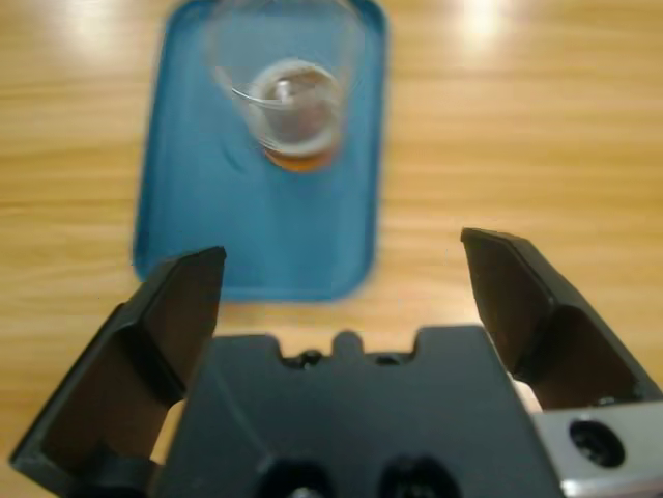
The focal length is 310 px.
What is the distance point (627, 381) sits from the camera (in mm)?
59

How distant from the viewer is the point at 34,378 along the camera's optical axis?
0.223 metres

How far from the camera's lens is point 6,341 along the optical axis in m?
0.227

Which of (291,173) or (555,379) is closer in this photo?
(555,379)

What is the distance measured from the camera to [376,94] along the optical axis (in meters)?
0.235

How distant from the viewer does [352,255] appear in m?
0.225

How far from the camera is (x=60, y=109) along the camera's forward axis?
0.244 m

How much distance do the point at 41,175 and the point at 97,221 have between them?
6.4cm

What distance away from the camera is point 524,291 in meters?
0.083

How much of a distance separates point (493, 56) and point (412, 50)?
6.3 centimetres

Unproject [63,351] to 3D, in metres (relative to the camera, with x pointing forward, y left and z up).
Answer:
(0.225, 0.204, -0.061)

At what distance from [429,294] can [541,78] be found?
0.191 metres

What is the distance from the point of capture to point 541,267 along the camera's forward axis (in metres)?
0.082

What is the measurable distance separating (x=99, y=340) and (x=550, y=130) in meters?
0.297

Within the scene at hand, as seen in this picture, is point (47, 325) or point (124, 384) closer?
point (124, 384)

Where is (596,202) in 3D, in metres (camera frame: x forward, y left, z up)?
(0.227, -0.192, 0.049)

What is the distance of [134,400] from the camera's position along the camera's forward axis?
0.240ft

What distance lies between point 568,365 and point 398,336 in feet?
0.496

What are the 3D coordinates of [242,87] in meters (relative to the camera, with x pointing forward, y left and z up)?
(0.239, 0.074, 0.141)

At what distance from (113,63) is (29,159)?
10.3 cm

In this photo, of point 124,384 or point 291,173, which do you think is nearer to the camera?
point 124,384
